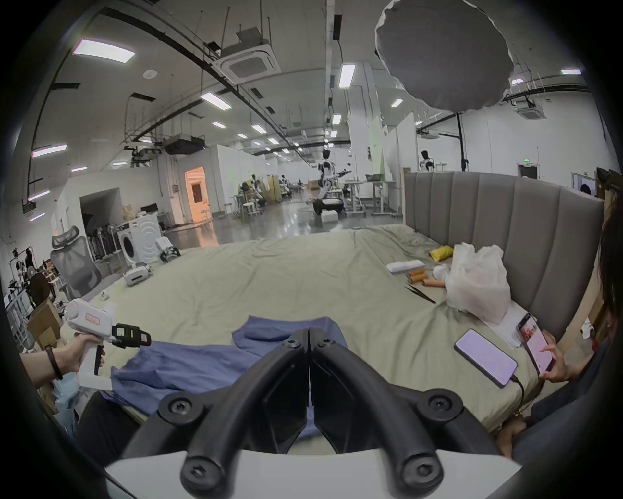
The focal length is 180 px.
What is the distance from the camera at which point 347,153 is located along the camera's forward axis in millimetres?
6502

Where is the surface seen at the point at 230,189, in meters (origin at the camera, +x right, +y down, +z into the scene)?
(-3.226, -2.388, 6.600)

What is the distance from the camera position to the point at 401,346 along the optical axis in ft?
1.09

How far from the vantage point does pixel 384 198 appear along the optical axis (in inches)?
168.84

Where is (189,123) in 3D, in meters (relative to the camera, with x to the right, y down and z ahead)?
(-4.878, -5.016, 5.106)

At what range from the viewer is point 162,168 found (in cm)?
540.7

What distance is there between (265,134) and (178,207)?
472.6cm

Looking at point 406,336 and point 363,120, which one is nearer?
point 406,336

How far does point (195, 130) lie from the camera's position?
5425mm

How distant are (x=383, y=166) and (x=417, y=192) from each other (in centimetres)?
303.1

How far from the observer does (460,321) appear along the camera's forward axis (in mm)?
342

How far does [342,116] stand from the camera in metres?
5.77

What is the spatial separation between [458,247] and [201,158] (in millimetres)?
8165

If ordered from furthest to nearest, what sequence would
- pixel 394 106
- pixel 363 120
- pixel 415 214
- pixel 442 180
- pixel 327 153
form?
pixel 394 106, pixel 363 120, pixel 327 153, pixel 415 214, pixel 442 180

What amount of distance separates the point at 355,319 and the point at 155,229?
3.19 metres

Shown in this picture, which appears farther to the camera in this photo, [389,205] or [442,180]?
[389,205]

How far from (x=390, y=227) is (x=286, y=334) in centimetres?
95.6

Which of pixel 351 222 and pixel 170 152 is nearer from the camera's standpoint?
pixel 351 222

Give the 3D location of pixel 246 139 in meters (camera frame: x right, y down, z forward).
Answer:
(-2.767, -4.659, 6.611)

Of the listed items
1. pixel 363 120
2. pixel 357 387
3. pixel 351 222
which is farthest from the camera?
pixel 363 120

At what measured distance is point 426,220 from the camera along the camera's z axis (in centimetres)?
84.7

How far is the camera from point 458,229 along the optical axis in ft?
1.95

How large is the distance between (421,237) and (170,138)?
7.71 meters
